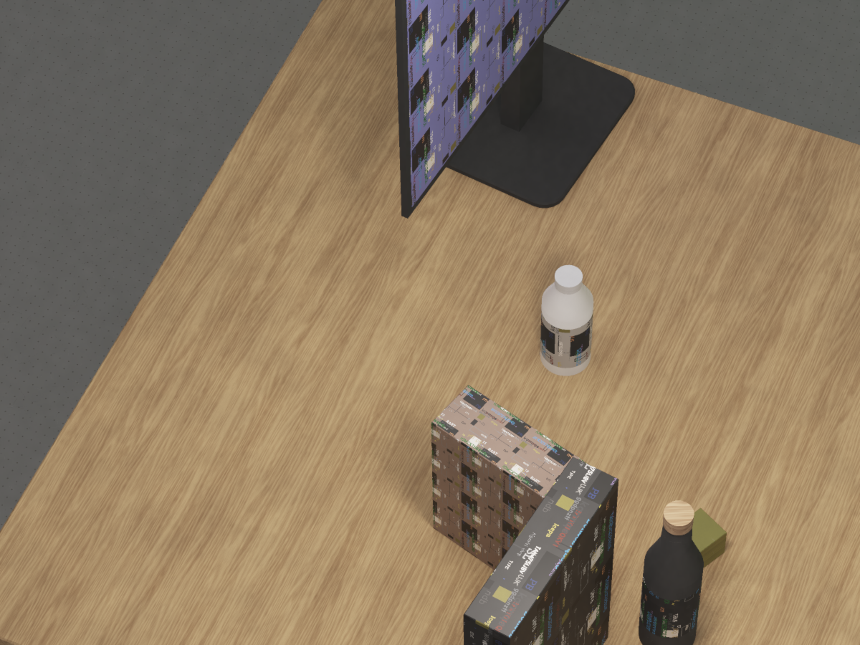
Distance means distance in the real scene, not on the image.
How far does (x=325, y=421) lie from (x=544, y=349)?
0.254 m

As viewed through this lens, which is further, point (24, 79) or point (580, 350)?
point (24, 79)

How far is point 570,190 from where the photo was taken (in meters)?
3.586

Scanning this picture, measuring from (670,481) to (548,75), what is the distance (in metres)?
0.581

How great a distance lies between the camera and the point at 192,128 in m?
4.849

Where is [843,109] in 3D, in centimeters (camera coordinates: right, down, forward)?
(64.8, -33.4, 485.7)

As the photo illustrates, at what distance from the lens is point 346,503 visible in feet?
10.946

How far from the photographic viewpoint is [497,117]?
143.29 inches

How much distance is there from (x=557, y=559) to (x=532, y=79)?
827 millimetres

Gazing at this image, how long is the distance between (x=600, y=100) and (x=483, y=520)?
651mm

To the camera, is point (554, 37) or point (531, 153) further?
point (554, 37)

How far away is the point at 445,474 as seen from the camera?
10.532 ft

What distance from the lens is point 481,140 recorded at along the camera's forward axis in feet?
11.872

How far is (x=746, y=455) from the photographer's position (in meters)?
3.367

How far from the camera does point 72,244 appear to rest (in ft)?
15.475

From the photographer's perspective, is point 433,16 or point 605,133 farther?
point 605,133

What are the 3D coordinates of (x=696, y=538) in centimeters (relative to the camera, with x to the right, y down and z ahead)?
(28.0, 22.7, 325.7)
